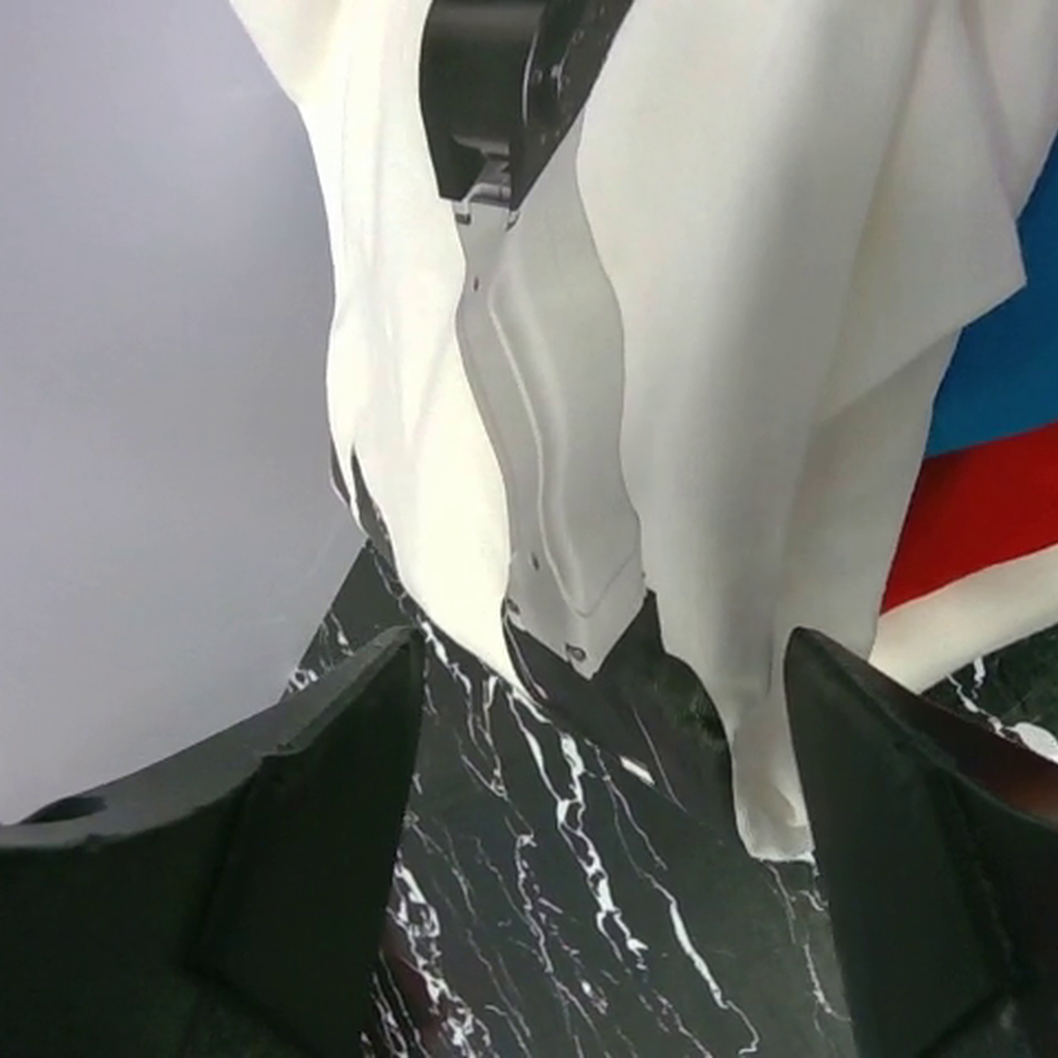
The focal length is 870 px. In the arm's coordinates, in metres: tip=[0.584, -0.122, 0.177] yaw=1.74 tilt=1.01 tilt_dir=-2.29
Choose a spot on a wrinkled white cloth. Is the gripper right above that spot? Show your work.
Wrinkled white cloth: pixel (807, 170)
Spot straight below the gripper: (626, 644)
Gap right in the picture ≈ 0.031 m
Gap up in the picture ≈ 0.075 m
Picture right, in the arm's axes = (cos(yaw), sin(yaw)) = (cos(1.74), sin(1.74)) = (-0.168, 0.986)
Picture up, in the arm's axes = (-sin(yaw), cos(yaw)) = (-0.986, -0.168)
Move = gap right × picture right + gap up × picture up = 0.031 × (-0.168, 0.986) + 0.075 × (-0.986, -0.168) = (-0.079, 0.018) m
Goal = tip + move = (0.584, -0.122) + (-0.079, 0.018) = (0.505, -0.104) m
Distance to move = √((-0.079)² + 0.018²) = 0.081 m
Lined up (within 0.02 m)? 0.081 ≥ 0.02, so no
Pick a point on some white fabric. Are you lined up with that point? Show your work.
White fabric: pixel (1003, 605)
Spot straight below the gripper: (626, 644)
Gap right in the picture ≈ 0.026 m
Gap up in the picture ≈ -0.007 m (as if seen from straight overhead; perspective puts the point's pixel above the landing spot)
Picture right, in the arm's axes = (cos(yaw), sin(yaw)) = (cos(1.74), sin(1.74)) = (-0.168, 0.986)
Picture up, in the arm's axes = (-sin(yaw), cos(yaw)) = (-0.986, -0.168)
Move = gap right × picture right + gap up × picture up = 0.026 × (-0.168, 0.986) + (-0.007) × (-0.986, -0.168) = (0.003, 0.027) m
Goal = tip + move = (0.584, -0.122) + (0.003, 0.027) = (0.587, -0.095) m
Distance to move = √(0.003² + 0.027²) = 0.027 m
Lined up (within 0.02 m)? 0.027 ≥ 0.02, so no
